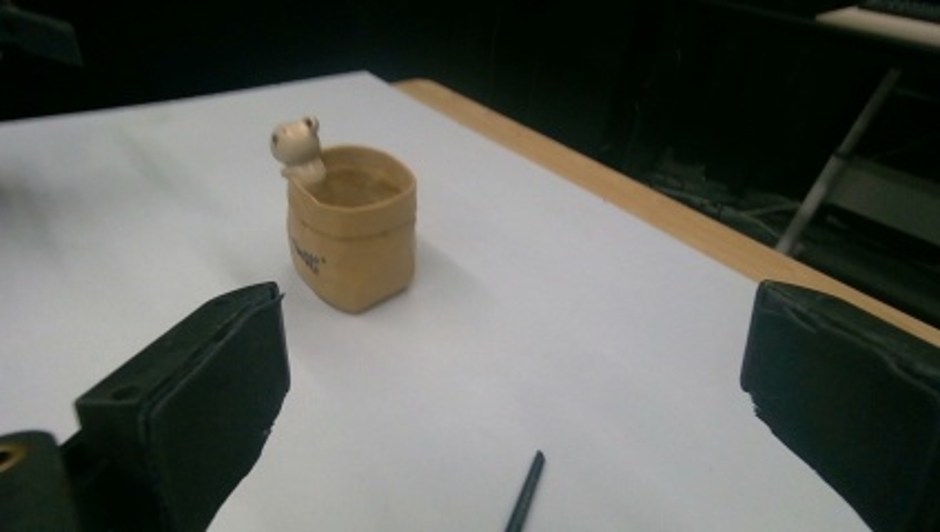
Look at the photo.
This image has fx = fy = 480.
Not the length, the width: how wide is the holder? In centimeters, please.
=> ~7.8 centimetres
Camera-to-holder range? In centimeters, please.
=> ~25.7 centimetres
